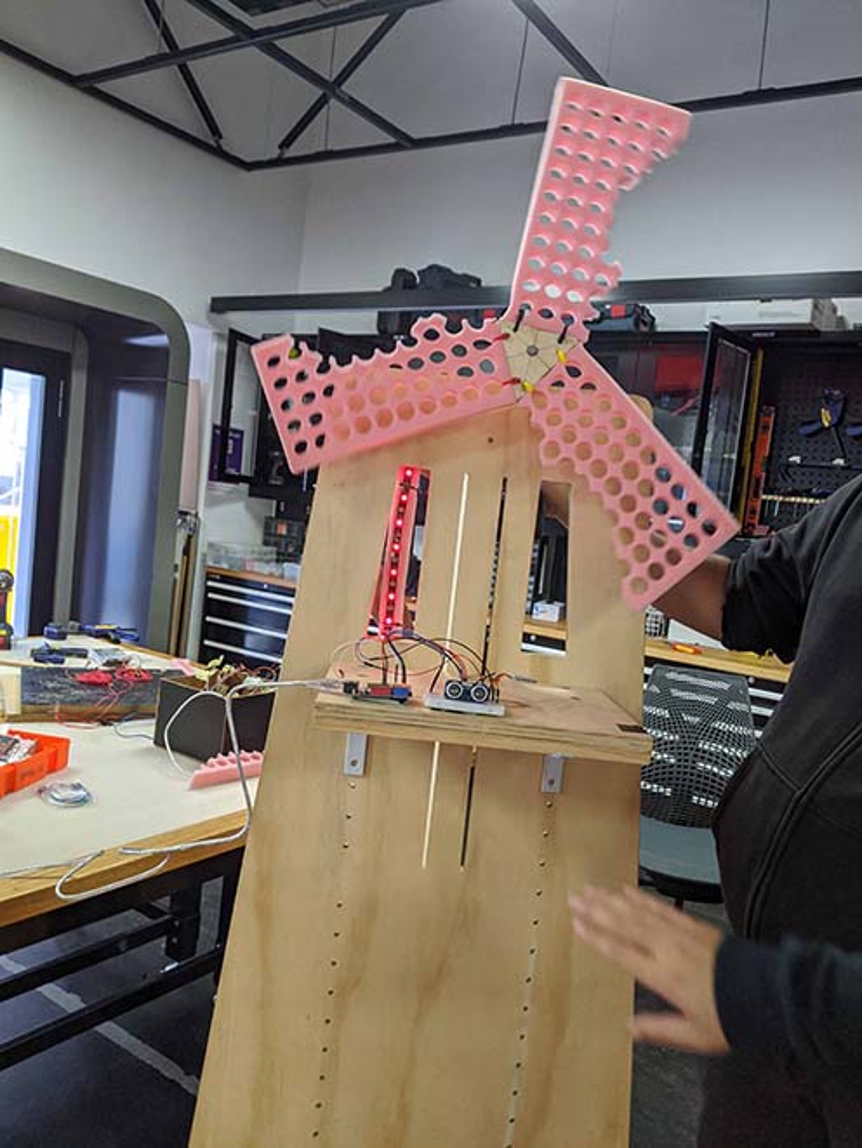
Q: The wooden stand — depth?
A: Roughly 4.7 feet.
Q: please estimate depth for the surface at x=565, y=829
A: Roughly 4.7 feet.
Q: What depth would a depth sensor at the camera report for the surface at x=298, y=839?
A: Roughly 4.7 feet.
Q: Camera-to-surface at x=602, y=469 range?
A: Roughly 4.5 feet.
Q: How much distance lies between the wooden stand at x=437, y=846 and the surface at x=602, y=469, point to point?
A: Roughly 1.5 feet.
